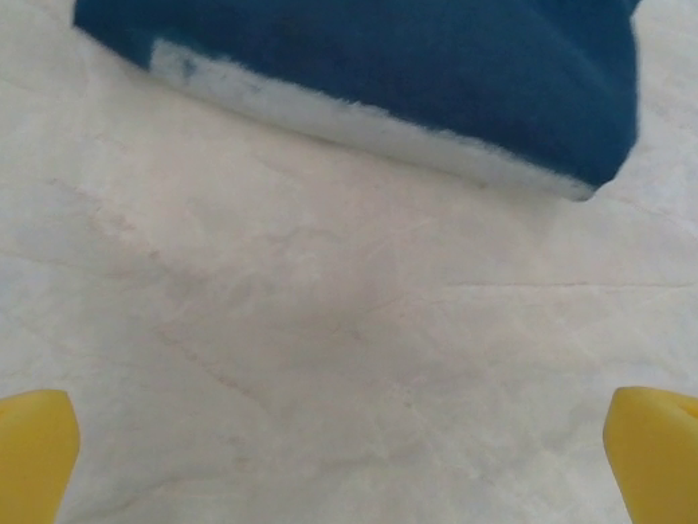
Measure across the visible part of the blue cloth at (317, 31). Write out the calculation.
True size ≈ 22.0 cm
Edge pixels: (75, 20), (635, 47)
Size in the image = √((635 − 75)² + (47 − 20)²) = 561 px
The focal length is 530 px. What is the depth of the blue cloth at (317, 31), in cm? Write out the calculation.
Distance from the camera = focal length × true size ÷ size in the image = 530 × 22.0 ÷ 561 = 20.8 cm
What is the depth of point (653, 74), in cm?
26.6
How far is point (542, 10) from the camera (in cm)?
21.4
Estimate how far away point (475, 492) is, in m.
0.160
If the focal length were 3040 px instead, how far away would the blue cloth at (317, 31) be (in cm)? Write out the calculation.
Distance from the camera = focal length × true size ÷ size in the image = 3040 × 22.0 ÷ 561 = 119.2 cm
